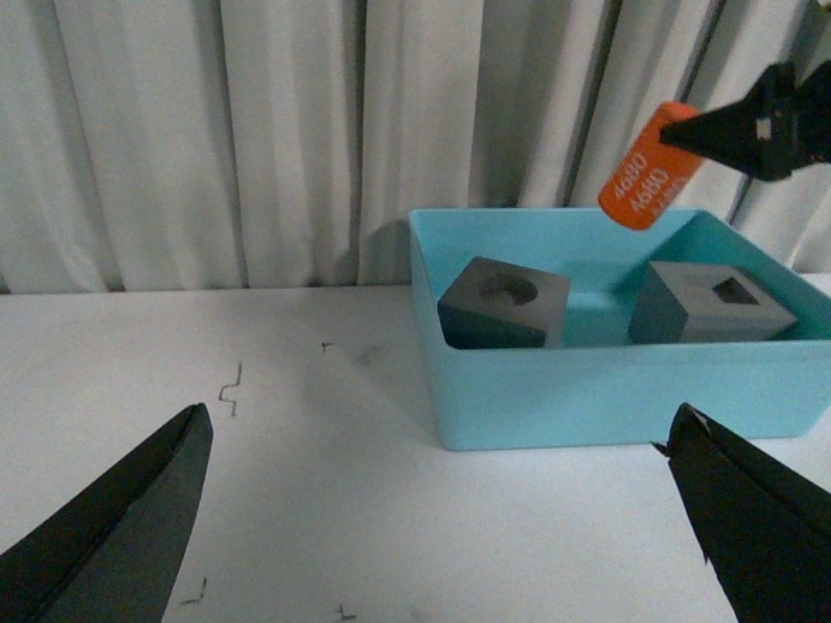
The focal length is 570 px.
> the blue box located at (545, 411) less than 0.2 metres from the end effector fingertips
No.
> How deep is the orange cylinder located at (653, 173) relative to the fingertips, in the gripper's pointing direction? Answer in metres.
0.269 metres.
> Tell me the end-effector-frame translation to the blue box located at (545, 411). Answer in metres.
Right: 0.113 metres, down: 0.209 metres, forward: 0.232 metres.
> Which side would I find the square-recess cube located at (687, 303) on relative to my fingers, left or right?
Right.
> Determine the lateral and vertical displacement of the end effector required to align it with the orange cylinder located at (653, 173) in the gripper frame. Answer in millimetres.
Right: 167 millimetres, down: 44 millimetres.
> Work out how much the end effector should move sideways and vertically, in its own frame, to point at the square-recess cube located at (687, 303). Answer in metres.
Right: 0.245 metres, down: 0.169 metres.
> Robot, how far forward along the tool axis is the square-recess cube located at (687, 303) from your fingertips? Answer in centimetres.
31.5 centimetres.
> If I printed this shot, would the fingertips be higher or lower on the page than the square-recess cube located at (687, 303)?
Lower.
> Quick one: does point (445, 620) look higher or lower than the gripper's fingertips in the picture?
Lower.
